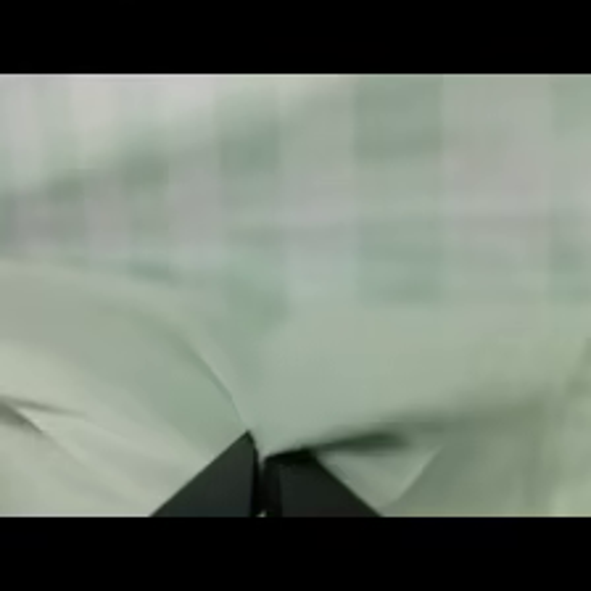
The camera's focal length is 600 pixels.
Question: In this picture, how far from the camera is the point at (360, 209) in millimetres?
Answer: 269

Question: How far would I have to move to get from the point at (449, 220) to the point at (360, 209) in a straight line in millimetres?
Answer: 41

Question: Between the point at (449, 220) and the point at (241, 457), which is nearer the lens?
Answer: point at (241, 457)

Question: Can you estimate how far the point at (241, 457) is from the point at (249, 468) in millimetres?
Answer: 8

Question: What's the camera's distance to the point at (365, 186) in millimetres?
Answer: 264

